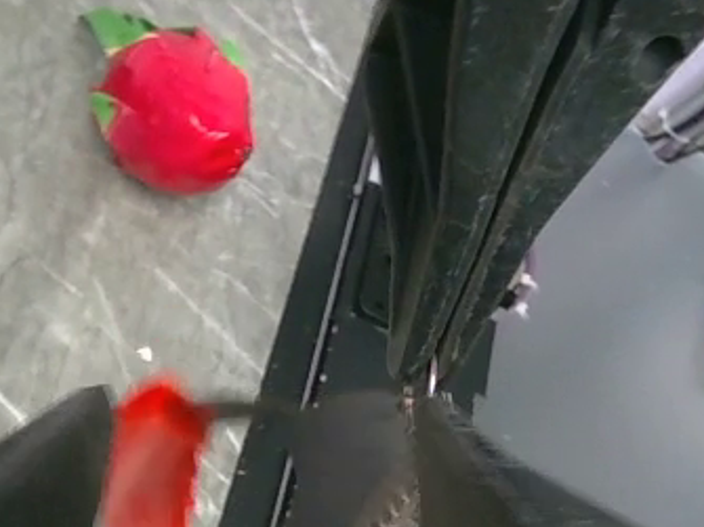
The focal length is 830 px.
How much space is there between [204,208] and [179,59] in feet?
0.36

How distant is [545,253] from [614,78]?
560 mm

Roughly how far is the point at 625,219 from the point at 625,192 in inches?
1.38

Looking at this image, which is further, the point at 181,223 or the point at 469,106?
the point at 181,223

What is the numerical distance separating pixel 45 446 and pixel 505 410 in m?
0.51

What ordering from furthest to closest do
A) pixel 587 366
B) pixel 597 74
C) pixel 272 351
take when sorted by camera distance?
pixel 587 366, pixel 272 351, pixel 597 74

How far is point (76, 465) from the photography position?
0.391ft

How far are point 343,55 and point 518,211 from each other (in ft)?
1.83

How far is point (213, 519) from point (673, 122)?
620 millimetres

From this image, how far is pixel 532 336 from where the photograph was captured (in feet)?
2.08

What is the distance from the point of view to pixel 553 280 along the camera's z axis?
67.8cm

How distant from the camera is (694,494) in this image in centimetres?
64.3

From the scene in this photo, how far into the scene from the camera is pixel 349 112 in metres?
0.66

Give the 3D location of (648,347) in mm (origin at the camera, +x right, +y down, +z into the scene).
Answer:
(245, 71, 699)

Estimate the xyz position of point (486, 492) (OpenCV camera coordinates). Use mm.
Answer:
(16, 27, 97)

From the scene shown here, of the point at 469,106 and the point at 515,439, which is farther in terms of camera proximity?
the point at 515,439

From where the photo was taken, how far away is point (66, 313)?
459 millimetres

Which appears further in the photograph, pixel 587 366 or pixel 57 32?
pixel 587 366

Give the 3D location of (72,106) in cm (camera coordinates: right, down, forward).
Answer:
(-18.2, -10.2, 52.9)

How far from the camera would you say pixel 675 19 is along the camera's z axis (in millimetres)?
136

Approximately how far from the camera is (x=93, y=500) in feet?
0.42

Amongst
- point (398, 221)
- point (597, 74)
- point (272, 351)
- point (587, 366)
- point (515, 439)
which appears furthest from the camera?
point (587, 366)

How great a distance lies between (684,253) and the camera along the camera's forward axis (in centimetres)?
79.1
